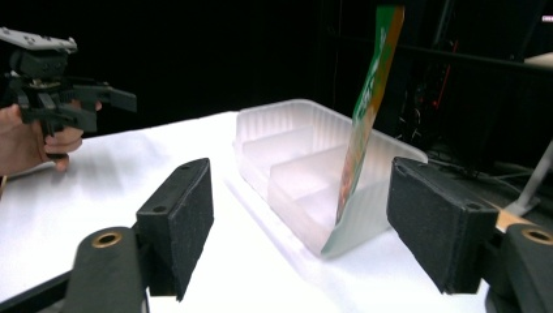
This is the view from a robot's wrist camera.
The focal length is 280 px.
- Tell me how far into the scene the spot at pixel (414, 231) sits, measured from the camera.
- Approximately 8.4 centimeters.
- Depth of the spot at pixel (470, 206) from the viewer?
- I'd say 6.6 centimeters.
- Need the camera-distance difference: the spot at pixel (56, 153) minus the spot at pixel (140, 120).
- Just about -79.2 centimeters.
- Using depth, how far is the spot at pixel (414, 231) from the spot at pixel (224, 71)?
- About 134.2 centimeters, straight-line.
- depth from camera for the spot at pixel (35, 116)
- It's 31.4 centimeters away.
